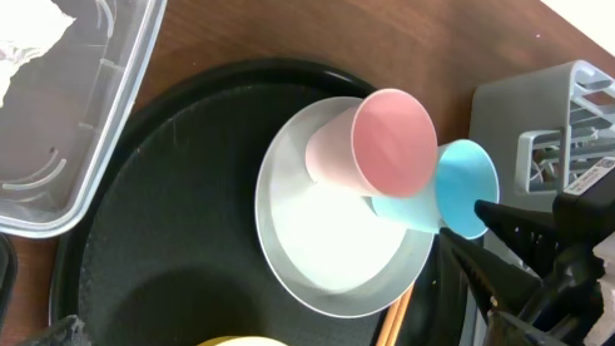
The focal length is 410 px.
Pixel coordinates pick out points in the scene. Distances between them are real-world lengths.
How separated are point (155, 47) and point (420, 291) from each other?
0.322m

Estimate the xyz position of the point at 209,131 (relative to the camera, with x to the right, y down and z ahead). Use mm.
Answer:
(-76, -32, 313)

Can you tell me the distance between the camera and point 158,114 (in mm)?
286

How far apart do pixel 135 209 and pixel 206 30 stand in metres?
0.150

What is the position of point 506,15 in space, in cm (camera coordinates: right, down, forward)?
(24.5, -19.4, 51.9)

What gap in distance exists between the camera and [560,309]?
0.206m

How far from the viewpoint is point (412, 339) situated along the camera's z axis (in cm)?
39.0

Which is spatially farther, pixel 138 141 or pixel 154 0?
pixel 138 141

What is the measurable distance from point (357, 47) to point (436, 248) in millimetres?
214

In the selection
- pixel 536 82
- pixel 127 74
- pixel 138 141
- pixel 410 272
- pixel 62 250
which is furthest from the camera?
pixel 536 82

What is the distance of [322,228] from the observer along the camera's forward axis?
352 mm

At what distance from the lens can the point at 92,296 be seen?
260 mm

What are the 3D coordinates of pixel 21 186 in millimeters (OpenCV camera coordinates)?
(-178, 8, 244)

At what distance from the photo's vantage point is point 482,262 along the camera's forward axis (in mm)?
245

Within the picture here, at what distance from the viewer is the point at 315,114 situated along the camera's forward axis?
34.1 cm

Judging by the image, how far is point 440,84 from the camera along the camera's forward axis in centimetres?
45.0

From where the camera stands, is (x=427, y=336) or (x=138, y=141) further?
(x=427, y=336)

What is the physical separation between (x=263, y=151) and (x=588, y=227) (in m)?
0.226

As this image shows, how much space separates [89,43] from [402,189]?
0.778 feet

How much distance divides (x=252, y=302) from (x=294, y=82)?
18.6 cm

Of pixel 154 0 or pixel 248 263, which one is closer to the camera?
pixel 154 0

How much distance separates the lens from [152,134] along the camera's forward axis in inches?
11.43

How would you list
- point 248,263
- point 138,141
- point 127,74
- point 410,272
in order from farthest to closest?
point 410,272 > point 248,263 > point 138,141 > point 127,74
